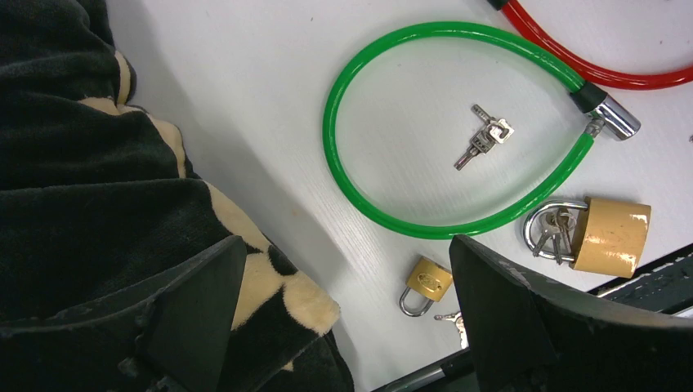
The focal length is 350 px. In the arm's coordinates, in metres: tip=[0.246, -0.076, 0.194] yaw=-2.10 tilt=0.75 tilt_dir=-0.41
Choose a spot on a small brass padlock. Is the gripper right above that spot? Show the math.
Small brass padlock: pixel (429, 281)
Going straight down, the gripper lands at: (371, 190)
Gap right in the image ≈ 0.055 m
Gap up in the image ≈ -0.085 m
Image right, in the arm's axes = (cos(yaw), sin(yaw)) = (cos(-2.10), sin(-2.10)) = (-0.505, -0.863)
Image up, in the arm's axes = (-sin(yaw), cos(yaw)) = (0.863, -0.505)
Move = gap right × image right + gap up × image up = 0.055 × (-0.505, -0.863) + (-0.085) × (0.863, -0.505) = (-0.101, -0.005) m
New position = tip + move = (0.246, -0.076) + (-0.101, -0.005) = (0.145, -0.081) m
Length of the move = √((-0.101)² + (-0.005)²) = 0.101 m
Lined up (within 0.02 m)? 0.101 ≥ 0.02, so no
